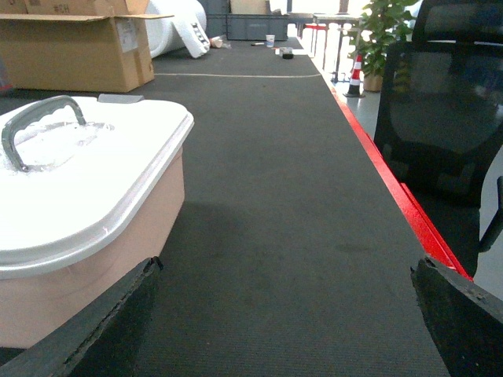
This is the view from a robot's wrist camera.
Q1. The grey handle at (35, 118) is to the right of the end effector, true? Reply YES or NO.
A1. NO

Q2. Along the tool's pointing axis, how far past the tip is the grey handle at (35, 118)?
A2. 24.2 centimetres or so.

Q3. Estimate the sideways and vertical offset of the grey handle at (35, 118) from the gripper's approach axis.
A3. It's 24.3 centimetres to the left and 2.3 centimetres down.

